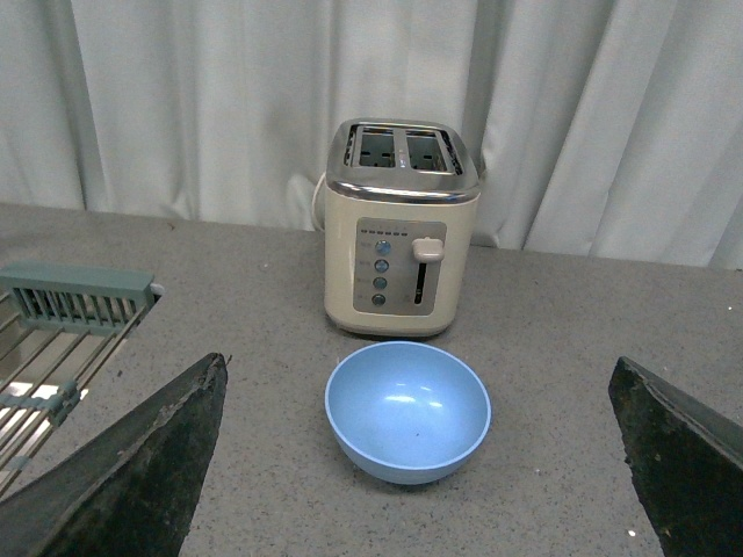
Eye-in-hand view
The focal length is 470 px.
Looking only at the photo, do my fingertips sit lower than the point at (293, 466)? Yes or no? no
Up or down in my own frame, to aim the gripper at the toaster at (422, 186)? down
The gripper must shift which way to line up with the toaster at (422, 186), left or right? right
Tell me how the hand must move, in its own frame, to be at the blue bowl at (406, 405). 24 mm right, 250 mm down, 242 mm forward
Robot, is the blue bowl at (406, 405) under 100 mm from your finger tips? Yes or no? no
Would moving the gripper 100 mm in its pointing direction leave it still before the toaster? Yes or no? yes
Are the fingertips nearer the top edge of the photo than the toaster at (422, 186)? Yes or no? no
